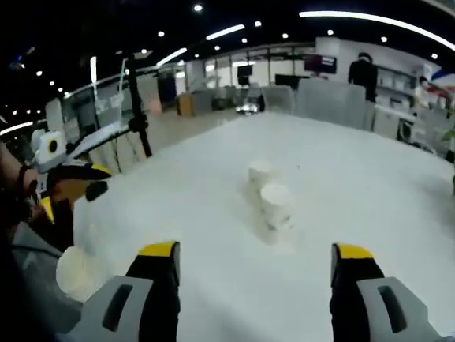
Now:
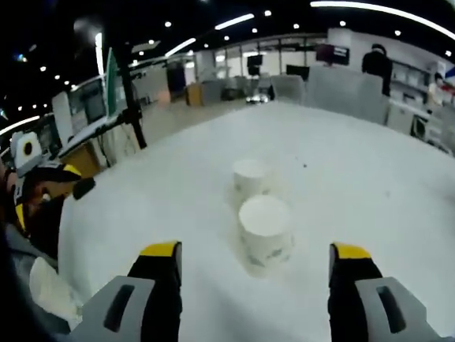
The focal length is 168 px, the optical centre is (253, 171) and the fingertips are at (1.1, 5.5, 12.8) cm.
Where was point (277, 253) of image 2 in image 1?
[287, 219]
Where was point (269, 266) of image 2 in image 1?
[281, 231]
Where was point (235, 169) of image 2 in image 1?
[250, 166]
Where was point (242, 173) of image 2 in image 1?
[256, 168]
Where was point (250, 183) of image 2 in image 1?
[262, 176]
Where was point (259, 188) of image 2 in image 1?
[268, 180]
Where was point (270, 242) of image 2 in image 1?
[283, 209]
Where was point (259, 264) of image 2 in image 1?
[274, 229]
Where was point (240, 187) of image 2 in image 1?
[254, 180]
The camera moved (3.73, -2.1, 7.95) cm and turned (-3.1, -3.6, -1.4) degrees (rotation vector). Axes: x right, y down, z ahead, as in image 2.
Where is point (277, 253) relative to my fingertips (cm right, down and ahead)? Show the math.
In image 1: (287, 219)
Lens distortion: too large to triangulate
Depth by eye ≈ 14.8 cm
Right of the camera ≈ 2.3 cm
Down from the camera ≈ 7.9 cm
Offset = (right, down, depth) − fingertips = (2.3, 7.9, 14.8) − (1.1, 5.5, 12.8) = (1.2, 2.4, 2.0) cm
If I closed now, would that point be between the fingertips? no
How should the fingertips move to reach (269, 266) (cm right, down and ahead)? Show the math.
In image 1: (281, 231)
Lens distortion: too large to triangulate
Depth by eye ≈ 16.3 cm
Right of the camera ≈ 1.8 cm
Down from the camera ≈ 10.5 cm
Offset = (right, down, depth) − fingertips = (1.8, 10.5, 16.3) − (1.1, 5.5, 12.8) = (0.7, 5.0, 3.5) cm
If I closed now, would that point be between the fingertips? no
